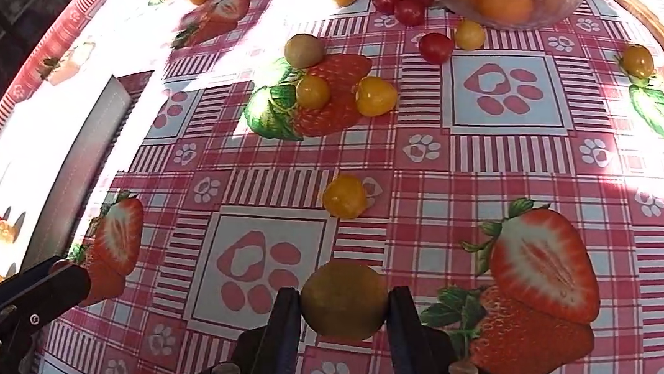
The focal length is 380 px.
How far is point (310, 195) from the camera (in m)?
0.20
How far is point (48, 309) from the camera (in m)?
0.13
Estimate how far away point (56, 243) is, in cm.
22.8
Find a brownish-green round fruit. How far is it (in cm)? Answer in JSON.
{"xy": [345, 296], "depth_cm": 11.0}
